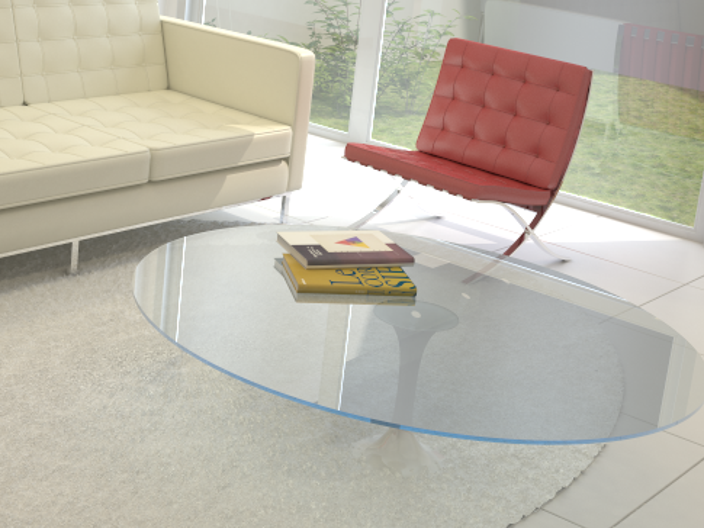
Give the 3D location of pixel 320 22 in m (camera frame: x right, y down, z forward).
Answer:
(-0.17, -1.31, 6.91)

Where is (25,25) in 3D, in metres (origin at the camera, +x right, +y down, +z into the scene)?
(-1.28, -0.93, 4.94)

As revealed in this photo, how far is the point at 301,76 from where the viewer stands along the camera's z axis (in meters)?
5.10

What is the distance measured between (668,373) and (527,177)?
2058mm

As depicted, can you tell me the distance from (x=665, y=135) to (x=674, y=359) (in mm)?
2780

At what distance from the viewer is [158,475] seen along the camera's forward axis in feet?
10.5

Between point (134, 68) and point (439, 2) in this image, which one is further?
point (439, 2)

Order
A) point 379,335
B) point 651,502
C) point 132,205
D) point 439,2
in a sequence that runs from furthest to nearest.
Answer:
point 439,2 → point 132,205 → point 651,502 → point 379,335

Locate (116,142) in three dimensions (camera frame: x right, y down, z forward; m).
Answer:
(-0.85, -0.43, 4.58)

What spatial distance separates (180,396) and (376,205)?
7.72 ft

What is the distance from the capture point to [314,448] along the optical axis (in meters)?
3.42

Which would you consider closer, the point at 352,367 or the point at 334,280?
the point at 352,367

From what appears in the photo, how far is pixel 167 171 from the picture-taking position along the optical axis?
4.63 m

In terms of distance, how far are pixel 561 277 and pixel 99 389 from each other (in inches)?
53.4

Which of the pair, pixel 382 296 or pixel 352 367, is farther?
pixel 382 296

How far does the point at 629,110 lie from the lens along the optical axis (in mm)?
5905

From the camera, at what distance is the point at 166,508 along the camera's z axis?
10.0 ft

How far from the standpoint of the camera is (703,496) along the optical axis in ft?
11.3

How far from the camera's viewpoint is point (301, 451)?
11.2 feet

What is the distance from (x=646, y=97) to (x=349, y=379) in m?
3.40

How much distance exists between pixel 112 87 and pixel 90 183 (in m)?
1.06

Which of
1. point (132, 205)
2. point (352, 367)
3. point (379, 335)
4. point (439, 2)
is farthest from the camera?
point (439, 2)

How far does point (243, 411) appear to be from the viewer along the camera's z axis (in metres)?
3.60
